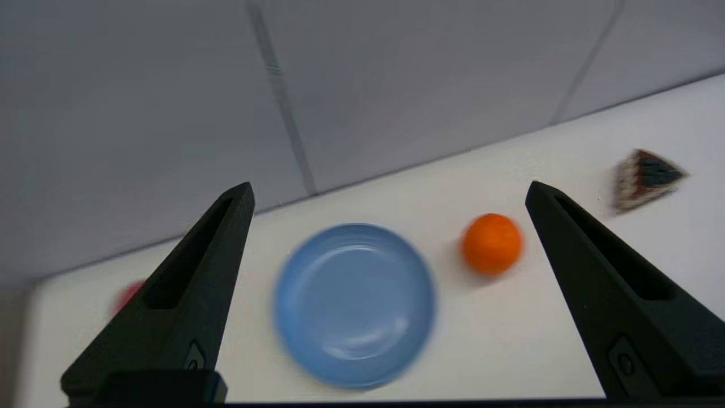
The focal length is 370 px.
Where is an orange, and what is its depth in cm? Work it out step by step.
Position in the image: (491, 242)
Opposite edges: (469, 266), (513, 222)
Apparent span = √((513 - 469)² + (266 - 222)²) = 62 px
Real span ≈ 7.4 cm
Depth = focal length × real span / apparent span = 370 × 7.4 / 62 = 44.2 cm
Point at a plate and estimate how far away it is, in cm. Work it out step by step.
Position in the image: (355, 295)
Opposite edges: (274, 306), (434, 306)
Apparent span = 434 - 274 = 160 px
Real span ≈ 19.5 cm
Depth = focal length × real span / apparent span = 370 × 19.5 / 160 = 45.1 cm
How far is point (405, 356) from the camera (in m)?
0.42
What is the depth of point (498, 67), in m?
0.45
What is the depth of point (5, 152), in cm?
32.8
